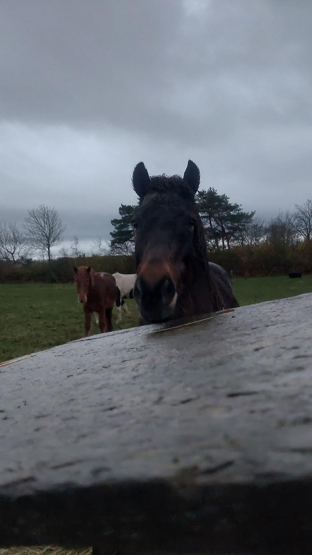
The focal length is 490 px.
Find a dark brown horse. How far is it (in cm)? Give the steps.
Position in the image: (174, 251)
Edges: (142, 162), (188, 315)
Size in the image = √((188 - 142)² + (315 - 162)²) = 160 px
Actual size ≈ 77.4 cm
Distance = focal length · actual size / size in the image = 490 · 77.4 / 160 = 237.0 cm
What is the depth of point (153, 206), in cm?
239.7
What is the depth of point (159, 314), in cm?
202.7
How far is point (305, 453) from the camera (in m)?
0.86
